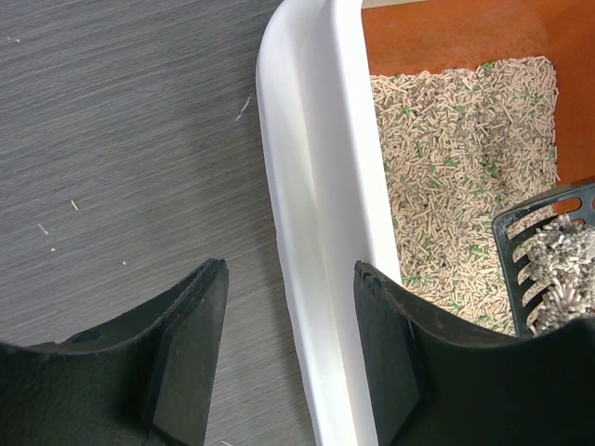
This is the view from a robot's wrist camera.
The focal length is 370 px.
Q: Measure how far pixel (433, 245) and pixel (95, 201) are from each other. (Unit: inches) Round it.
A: 11in
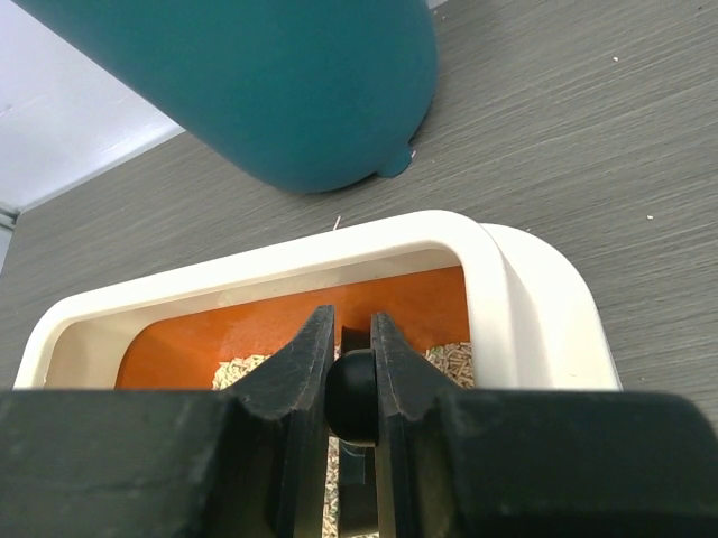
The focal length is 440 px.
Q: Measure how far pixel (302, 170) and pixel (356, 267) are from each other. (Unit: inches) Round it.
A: 7in
